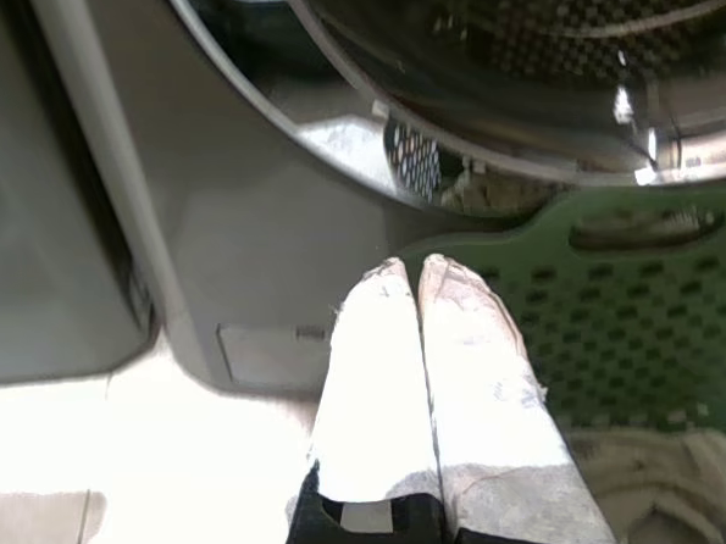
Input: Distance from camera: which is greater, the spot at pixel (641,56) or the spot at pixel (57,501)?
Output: spot at pixel (57,501)
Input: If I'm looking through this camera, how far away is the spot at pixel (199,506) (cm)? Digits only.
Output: 70.8
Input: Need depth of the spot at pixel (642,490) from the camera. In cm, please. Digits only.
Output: 65.6
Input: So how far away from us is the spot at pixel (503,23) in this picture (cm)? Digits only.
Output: 40.9
